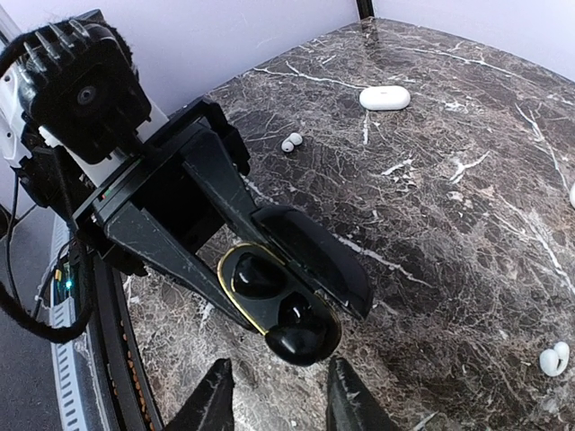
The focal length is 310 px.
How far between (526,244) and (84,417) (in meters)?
0.437

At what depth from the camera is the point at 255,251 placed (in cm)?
11.2

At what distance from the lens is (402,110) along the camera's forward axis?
0.361 metres

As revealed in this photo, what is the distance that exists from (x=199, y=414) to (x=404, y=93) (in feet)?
1.308

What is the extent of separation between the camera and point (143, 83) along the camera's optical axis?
537 millimetres

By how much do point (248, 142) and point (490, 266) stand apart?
325mm

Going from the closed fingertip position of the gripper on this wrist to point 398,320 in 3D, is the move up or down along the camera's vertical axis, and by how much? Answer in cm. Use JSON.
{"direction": "down", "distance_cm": 2.6}

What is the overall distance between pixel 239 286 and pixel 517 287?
0.221 meters

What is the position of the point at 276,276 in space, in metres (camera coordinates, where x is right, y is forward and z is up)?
(-0.001, 0.104, -0.020)

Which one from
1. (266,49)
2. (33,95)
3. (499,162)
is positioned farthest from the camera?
(266,49)

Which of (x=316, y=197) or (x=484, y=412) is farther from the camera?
(x=316, y=197)

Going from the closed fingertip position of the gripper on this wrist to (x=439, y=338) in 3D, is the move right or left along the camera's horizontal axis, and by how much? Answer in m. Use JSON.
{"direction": "right", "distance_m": 0.116}

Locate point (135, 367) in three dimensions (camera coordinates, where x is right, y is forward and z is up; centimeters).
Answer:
(-13.4, 24.3, -14.1)

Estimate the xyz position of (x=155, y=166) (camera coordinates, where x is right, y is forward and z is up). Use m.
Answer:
(-0.057, 0.134, 0.023)

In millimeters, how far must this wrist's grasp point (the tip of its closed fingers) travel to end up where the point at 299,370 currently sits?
131

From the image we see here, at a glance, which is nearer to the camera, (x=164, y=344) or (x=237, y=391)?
(x=237, y=391)

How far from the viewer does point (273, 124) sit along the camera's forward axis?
1.381 feet

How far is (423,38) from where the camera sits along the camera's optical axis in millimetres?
491

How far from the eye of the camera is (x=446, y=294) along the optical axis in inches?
8.21

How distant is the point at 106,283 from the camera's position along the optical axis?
1.047ft

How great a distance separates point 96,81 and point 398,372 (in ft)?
0.762

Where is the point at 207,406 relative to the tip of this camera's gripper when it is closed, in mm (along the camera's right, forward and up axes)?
(-19, -24, 2)

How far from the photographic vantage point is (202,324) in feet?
0.836

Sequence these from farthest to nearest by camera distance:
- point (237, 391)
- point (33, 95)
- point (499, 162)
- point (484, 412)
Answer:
1. point (499, 162)
2. point (237, 391)
3. point (484, 412)
4. point (33, 95)

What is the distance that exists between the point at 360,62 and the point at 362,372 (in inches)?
18.93

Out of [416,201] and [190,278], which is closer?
[190,278]

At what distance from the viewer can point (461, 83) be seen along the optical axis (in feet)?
1.203
